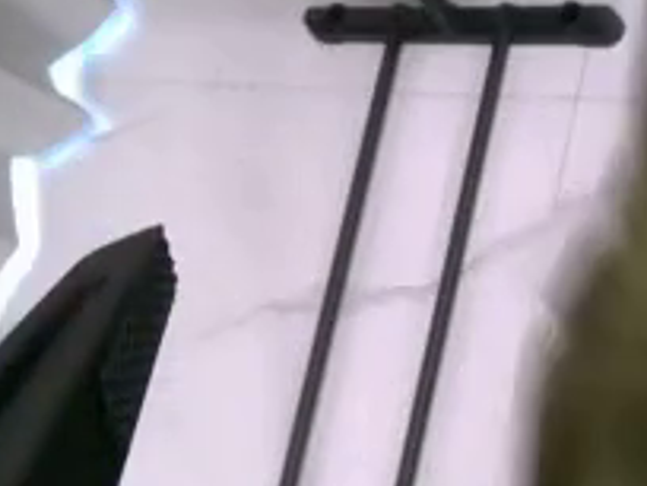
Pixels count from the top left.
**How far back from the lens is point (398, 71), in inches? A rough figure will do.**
50 in

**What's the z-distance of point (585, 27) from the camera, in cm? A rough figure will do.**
114 cm

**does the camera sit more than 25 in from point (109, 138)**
Yes

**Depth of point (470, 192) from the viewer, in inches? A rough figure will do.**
46 in

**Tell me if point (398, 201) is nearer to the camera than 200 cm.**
Yes

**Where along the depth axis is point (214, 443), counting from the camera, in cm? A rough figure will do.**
125 cm

